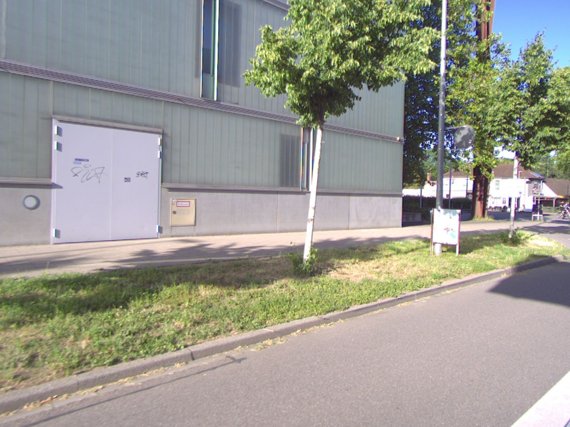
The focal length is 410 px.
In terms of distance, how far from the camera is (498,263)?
9390mm

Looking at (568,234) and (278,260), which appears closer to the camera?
(278,260)

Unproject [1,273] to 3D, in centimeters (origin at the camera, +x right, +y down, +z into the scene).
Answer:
(-426, 87, 603)

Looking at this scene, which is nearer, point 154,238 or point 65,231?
point 65,231

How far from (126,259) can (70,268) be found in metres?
1.19

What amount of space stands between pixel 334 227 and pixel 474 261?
253 inches

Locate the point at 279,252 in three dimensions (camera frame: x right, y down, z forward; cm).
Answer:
(-14, 85, 941)

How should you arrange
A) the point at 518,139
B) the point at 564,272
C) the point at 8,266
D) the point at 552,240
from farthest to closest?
1. the point at 552,240
2. the point at 518,139
3. the point at 564,272
4. the point at 8,266

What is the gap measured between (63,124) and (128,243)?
2.98 metres

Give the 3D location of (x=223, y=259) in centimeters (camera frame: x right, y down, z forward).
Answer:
(-124, 89, 824)

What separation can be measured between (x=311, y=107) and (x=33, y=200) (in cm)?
633

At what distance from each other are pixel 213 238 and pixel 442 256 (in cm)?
585

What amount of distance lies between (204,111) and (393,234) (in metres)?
7.66

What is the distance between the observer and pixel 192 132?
11.4 m

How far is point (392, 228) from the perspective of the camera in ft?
55.5

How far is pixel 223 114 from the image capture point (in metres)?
12.0

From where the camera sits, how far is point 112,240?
961cm

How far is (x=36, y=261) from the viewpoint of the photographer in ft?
23.1

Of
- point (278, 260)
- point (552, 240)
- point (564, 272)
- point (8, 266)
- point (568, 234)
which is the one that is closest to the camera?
point (8, 266)

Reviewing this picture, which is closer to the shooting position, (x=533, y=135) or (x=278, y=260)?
(x=278, y=260)

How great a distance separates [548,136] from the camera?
45.5 feet

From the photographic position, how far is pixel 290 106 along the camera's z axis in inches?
286

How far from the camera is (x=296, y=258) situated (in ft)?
24.7
